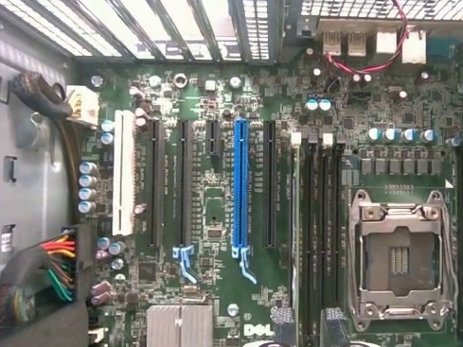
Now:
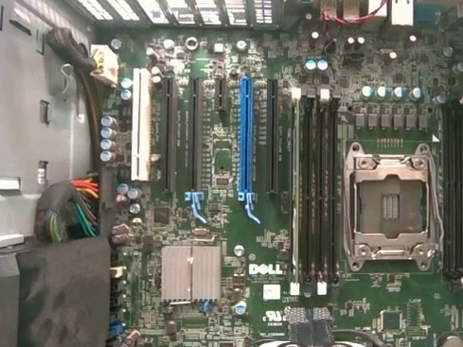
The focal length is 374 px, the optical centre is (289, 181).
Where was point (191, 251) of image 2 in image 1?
[180, 311]
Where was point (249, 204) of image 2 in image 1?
[244, 261]
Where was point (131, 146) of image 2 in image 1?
[112, 195]
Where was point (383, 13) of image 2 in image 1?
[393, 50]
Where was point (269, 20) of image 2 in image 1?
[266, 56]
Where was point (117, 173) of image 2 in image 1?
[98, 225]
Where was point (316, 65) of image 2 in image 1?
[318, 105]
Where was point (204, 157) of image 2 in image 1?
[194, 207]
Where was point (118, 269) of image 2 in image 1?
[99, 333]
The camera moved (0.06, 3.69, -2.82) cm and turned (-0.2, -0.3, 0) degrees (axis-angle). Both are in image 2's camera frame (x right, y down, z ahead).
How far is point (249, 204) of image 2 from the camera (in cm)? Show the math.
Match in image 1: (244, 261)
Lens distortion: small
Corrected for the turn = (244, 261) rotated by (0.2, 0.3, 0) degrees = (246, 260)
Shift in y = 260 - 204 = 56 px
Pixels from centre = 260 - 181 = 79 px
Depth = (focal length * move down - pixels from centre * move ahead) / shift = (374 * 3.69 - 79 * (-2.82)) / 56 = (1380.06 - (-222.78)) / 56 = 1602.84 / 56 = 28.6 cm
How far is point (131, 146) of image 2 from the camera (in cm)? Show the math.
Match in image 1: (112, 195)
Lens distortion: small
Corrected for the turn = (112, 195) rotated by (0.2, 0.3, 0) degrees = (114, 194)
Shift in y = 194 - 146 = 48 px
Pixels from centre = 194 - 181 = 13 px
Depth = (focal length * move down - pixels from centre * move ahead) / shift = (374 * 3.69 - 13 * (-2.82)) / 48 = (1380.06 - (-36.66)) / 48 = 1416.72 / 48 = 29.5 cm
